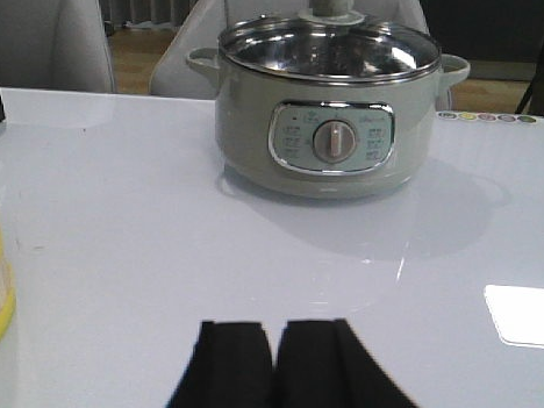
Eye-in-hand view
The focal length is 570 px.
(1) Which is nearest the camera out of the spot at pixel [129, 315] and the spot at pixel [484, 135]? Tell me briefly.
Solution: I'd say the spot at pixel [129, 315].
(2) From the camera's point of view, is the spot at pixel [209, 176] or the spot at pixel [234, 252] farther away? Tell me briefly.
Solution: The spot at pixel [209, 176], by depth.
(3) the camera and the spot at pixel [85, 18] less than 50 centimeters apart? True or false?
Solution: False
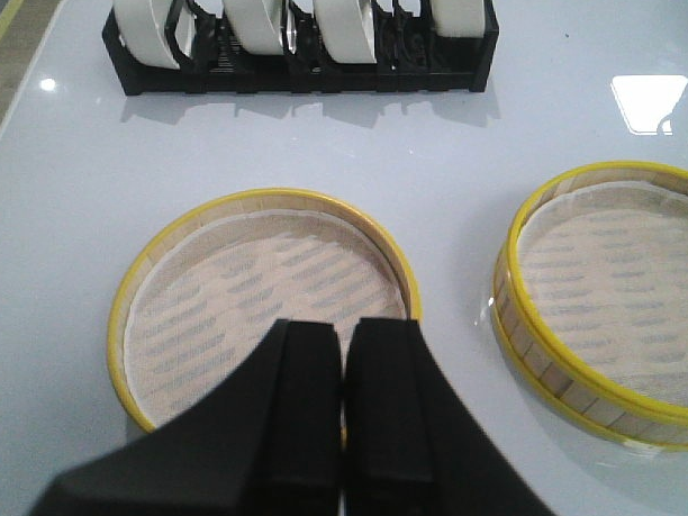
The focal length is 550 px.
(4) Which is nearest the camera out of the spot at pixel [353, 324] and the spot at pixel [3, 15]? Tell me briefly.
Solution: I'd say the spot at pixel [353, 324].
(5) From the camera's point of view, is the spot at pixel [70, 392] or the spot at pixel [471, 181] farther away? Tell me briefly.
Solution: The spot at pixel [471, 181], by depth.
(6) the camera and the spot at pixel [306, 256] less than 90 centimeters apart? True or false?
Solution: True
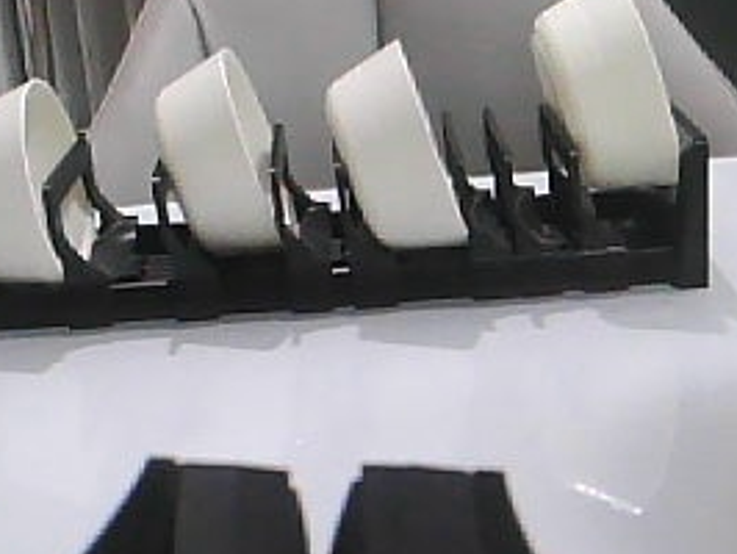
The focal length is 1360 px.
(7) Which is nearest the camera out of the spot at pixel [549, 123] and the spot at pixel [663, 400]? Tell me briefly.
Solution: I'd say the spot at pixel [663, 400].
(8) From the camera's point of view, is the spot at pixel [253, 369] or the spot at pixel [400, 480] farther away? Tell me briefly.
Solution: The spot at pixel [253, 369], by depth.
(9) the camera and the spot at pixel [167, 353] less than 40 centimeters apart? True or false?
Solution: False
